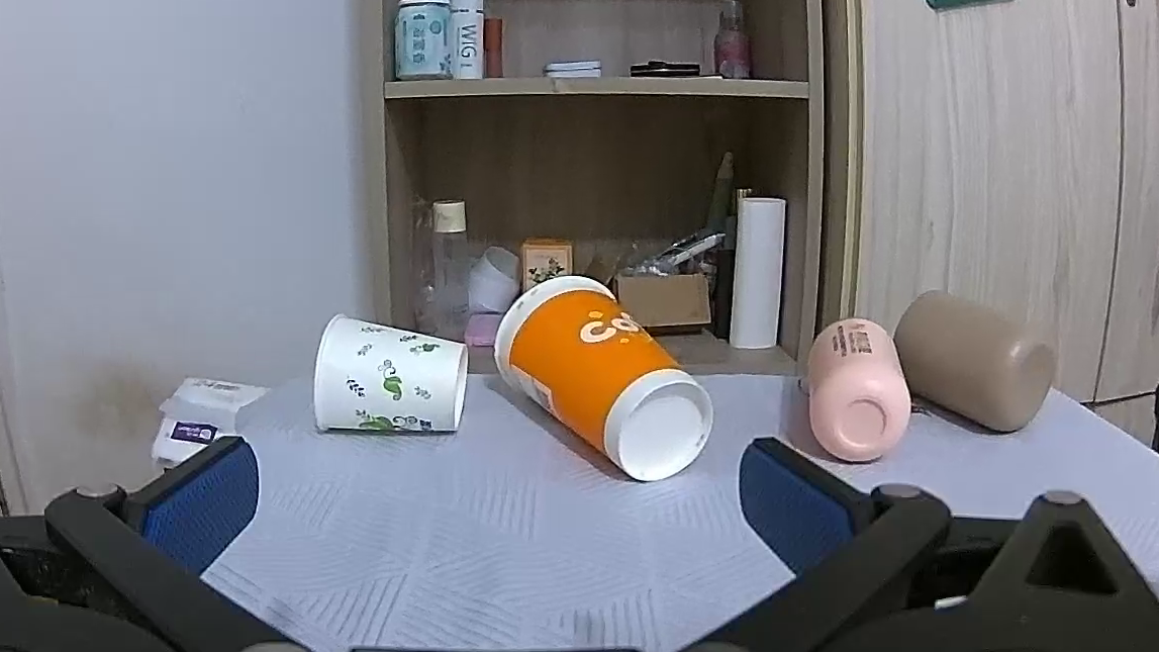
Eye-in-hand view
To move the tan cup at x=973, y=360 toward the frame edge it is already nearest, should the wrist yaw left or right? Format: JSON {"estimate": "left"}
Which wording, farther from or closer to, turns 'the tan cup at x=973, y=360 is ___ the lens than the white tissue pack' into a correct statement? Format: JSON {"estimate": "closer to"}
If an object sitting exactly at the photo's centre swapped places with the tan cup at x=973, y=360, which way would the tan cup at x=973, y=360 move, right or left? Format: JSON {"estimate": "left"}
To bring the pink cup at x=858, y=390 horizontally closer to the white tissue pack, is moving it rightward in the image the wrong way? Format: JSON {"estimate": "yes"}
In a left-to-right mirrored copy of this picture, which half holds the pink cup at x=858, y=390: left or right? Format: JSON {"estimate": "left"}
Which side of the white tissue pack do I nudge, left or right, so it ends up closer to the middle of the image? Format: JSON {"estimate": "left"}
